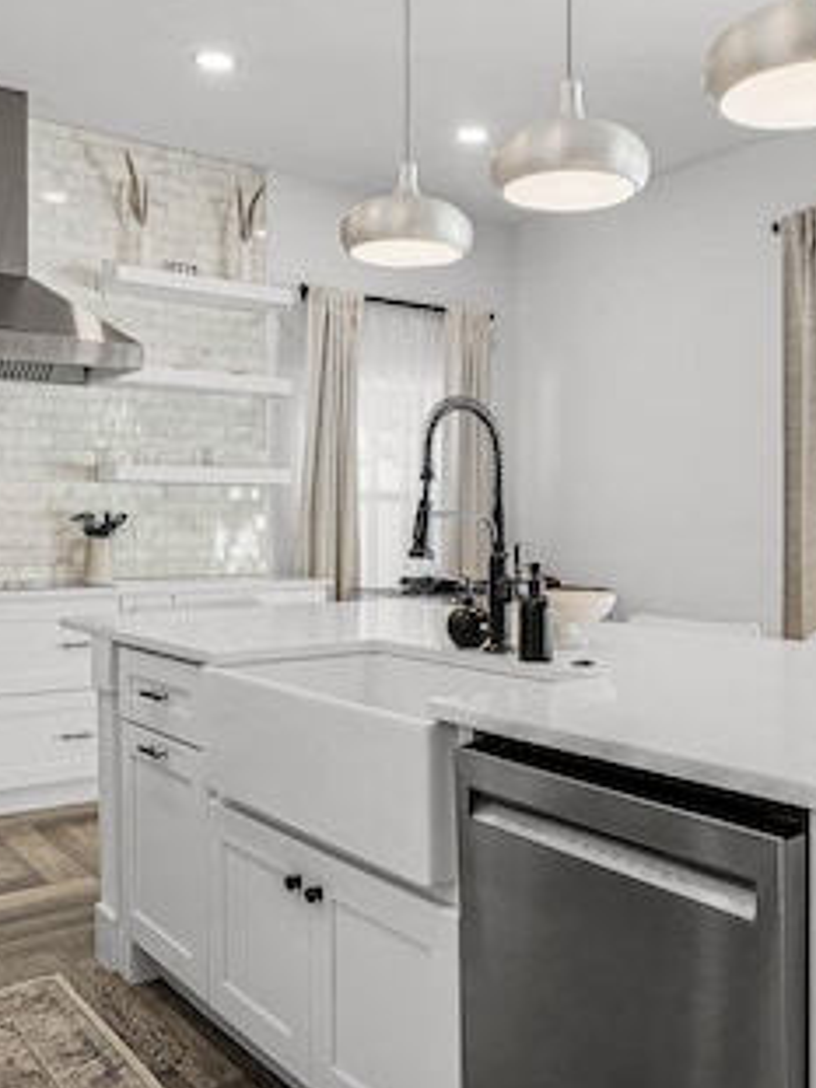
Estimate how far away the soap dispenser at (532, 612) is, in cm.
222.7
